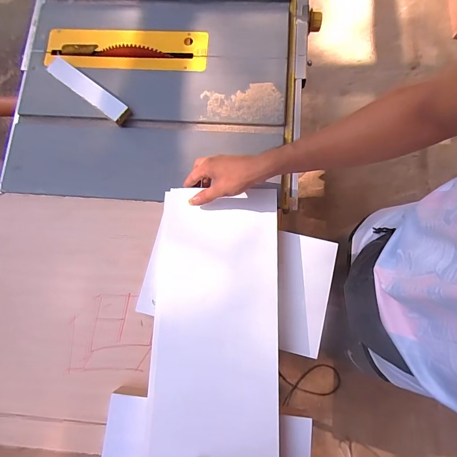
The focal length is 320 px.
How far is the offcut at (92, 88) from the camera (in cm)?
66.2
